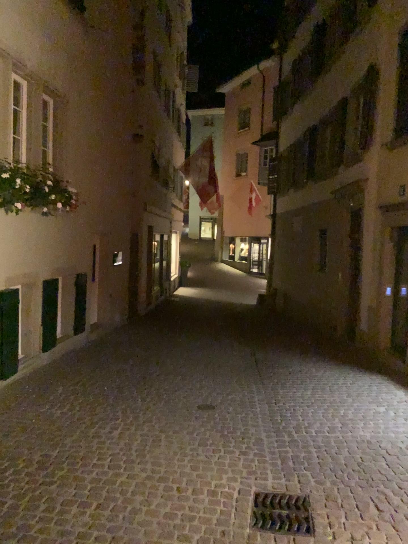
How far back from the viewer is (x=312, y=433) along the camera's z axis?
4188 mm

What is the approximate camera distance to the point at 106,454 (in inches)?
142

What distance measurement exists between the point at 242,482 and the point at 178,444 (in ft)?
2.47

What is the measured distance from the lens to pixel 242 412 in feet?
15.4

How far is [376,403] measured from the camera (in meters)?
4.97

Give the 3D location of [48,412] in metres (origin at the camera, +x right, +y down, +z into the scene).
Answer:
(-1.53, 1.45, 4.48)

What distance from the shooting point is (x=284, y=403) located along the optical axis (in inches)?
195

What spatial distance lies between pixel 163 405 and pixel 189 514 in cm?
192

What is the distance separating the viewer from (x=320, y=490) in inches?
127

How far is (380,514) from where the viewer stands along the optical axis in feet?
9.75

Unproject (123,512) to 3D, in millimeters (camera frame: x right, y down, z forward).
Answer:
(-505, 1556, 2855)

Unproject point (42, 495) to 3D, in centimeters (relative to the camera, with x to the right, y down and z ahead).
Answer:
(-106, 151, 297)

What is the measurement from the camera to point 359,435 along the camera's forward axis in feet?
13.6

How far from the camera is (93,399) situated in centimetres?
490
